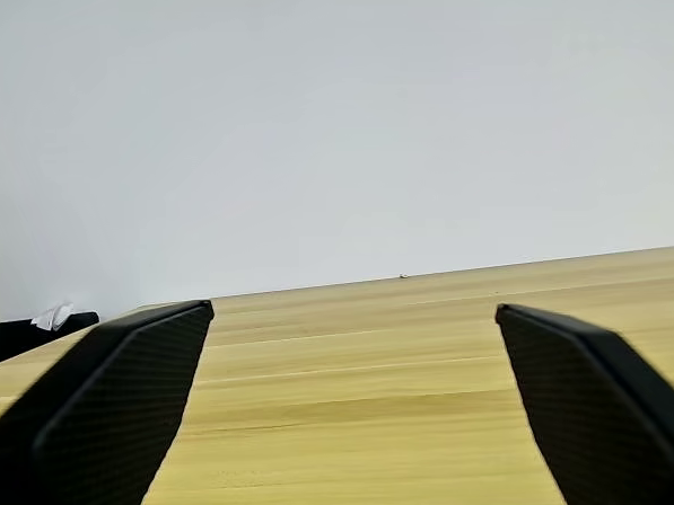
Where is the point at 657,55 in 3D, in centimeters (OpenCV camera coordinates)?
(57.2, -35.1, 61.7)

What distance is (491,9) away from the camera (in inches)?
24.79

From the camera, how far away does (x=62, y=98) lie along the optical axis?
2.444 feet

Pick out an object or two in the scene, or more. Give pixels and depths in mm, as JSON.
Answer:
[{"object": "plain pale wall", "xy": [335, 120], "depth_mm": 699}]

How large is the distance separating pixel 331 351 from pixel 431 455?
0.22m

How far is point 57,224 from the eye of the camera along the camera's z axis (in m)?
0.81

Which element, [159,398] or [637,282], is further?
[637,282]

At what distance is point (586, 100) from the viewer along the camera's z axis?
647 mm

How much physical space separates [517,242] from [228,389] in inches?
24.91

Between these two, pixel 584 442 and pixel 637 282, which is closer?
pixel 584 442

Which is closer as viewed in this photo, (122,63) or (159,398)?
(159,398)

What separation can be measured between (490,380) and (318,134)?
1.836 feet

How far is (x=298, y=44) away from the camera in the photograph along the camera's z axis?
0.68 metres

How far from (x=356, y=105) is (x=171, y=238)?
0.50 metres

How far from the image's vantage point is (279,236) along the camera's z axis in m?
0.77

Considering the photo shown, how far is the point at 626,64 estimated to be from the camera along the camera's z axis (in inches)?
24.67

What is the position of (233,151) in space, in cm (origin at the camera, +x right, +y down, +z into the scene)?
(-21.6, -20.9, 73.3)

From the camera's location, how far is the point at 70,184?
78.4cm
